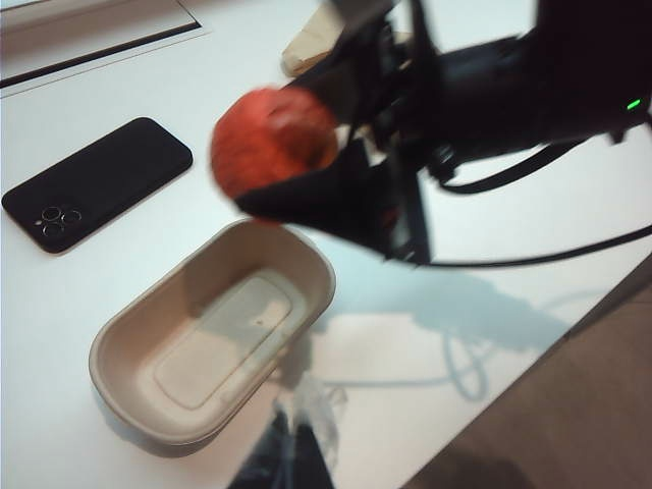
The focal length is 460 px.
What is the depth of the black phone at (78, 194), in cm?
42.6
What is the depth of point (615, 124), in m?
0.22
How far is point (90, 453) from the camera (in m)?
0.33
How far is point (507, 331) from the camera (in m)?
0.43
